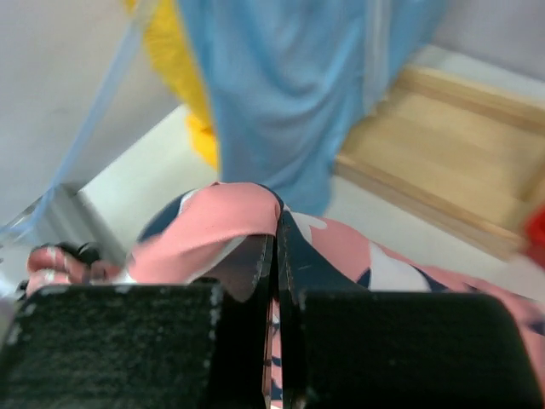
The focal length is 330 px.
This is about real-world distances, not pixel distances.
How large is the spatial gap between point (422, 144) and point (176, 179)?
17.75 inches

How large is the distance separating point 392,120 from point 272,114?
0.287 meters

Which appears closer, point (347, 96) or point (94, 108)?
point (347, 96)

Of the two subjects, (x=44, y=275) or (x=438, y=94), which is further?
(x=438, y=94)

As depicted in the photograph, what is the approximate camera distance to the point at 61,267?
16.51 inches

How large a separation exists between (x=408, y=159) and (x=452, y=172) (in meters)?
0.069

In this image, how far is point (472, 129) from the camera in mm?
542

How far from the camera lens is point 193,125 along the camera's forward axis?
0.626 meters

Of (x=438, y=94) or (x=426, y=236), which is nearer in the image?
(x=426, y=236)

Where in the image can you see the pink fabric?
(214, 231)

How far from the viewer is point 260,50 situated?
0.336 metres

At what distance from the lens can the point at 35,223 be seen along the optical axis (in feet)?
2.218

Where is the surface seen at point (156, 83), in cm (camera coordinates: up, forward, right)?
(27.1, 72.5, -26.3)

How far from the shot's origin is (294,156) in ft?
1.537

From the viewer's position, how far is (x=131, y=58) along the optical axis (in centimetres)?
66.0

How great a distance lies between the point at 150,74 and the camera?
70.5 cm

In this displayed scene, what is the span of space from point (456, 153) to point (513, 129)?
0.100 metres

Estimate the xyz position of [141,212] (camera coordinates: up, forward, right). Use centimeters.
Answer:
(-1.1, 62.7, -25.4)
